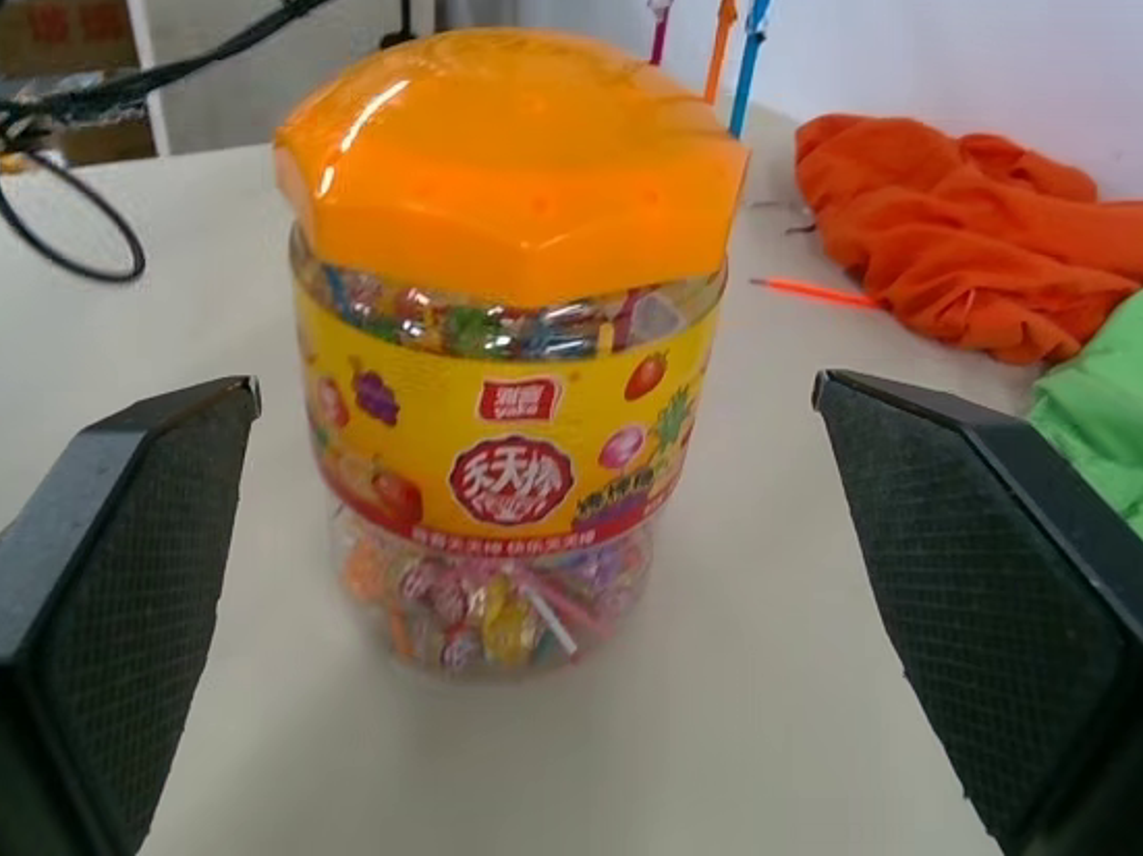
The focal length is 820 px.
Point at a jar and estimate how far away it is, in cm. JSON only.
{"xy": [513, 202], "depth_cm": 20.0}
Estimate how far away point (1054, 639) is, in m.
0.062
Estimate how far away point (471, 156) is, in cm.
20.5
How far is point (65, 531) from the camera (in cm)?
6.4
